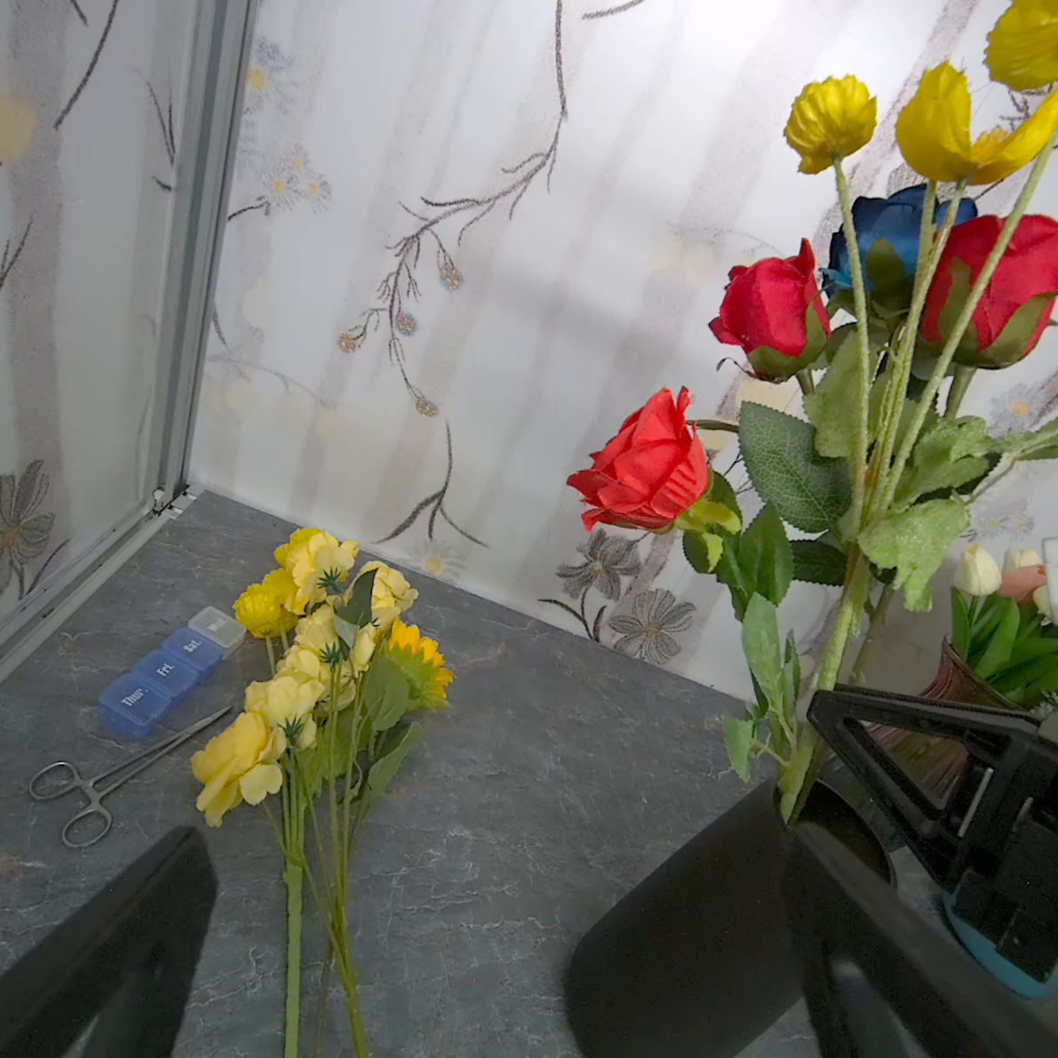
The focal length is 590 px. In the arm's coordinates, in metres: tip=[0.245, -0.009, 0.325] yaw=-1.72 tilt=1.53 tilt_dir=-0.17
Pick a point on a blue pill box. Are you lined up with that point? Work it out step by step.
Blue pill box: at (167, 674)
Going straight down, the gripper lands: below the image
Offset right in the image ≈ -0.129 m
Offset up in the image ≈ 0.268 m
Image right, in the arm's axes = (cos(yaw), sin(yaw)) = (cos(-1.72), sin(-1.72)) = (-0.149, -0.989)
Image up, in the arm's axes = (-sin(yaw), cos(yaw)) = (0.989, -0.149)
Move = offset right * image right + offset up * image up = -0.129 * (-0.149, -0.989) + 0.268 * (0.989, -0.149) = (0.284, 0.088) m
New position = tip + move = (0.245, -0.009) + (0.284, 0.088) = (0.529, 0.079) m
Length of the move = sqrt(0.284^2 + 0.088^2) = 0.297 m
Lined up (within 0.02 m)? 0.297 >= 0.02, so no
